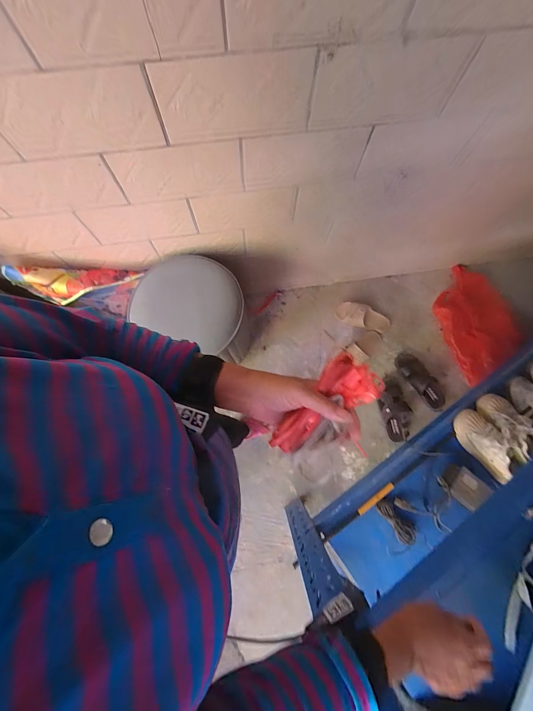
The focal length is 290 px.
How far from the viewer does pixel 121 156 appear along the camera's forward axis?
620 mm

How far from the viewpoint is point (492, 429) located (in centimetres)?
88.5

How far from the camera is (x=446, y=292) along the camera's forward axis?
1.363 meters

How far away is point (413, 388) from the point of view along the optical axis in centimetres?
123.7

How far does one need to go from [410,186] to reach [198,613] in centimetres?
102.4

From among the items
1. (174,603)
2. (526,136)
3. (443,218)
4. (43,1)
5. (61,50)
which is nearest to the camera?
(174,603)

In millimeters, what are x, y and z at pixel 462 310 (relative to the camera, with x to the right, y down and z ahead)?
(889, -205, 1338)

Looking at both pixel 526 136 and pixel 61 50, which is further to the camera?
pixel 526 136

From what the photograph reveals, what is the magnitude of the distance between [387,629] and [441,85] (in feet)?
2.944

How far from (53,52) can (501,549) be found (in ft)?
3.334

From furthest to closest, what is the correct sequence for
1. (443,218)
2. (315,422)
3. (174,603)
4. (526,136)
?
1. (443,218)
2. (526,136)
3. (315,422)
4. (174,603)

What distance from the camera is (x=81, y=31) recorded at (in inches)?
16.22

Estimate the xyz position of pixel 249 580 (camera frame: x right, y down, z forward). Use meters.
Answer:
(-0.066, 0.854, 1.119)

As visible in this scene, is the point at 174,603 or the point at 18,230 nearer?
the point at 174,603

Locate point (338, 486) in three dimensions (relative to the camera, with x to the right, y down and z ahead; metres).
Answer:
(0.295, 0.539, 1.207)

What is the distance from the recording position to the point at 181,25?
433 millimetres

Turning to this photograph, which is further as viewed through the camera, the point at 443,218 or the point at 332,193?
the point at 443,218

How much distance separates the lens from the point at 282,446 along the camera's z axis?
0.331m

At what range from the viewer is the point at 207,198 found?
2.527 ft

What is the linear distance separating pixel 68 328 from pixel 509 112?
0.977 m

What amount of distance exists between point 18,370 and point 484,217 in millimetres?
1363

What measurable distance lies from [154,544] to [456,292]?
156.2 centimetres

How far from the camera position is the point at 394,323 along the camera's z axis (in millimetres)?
1369
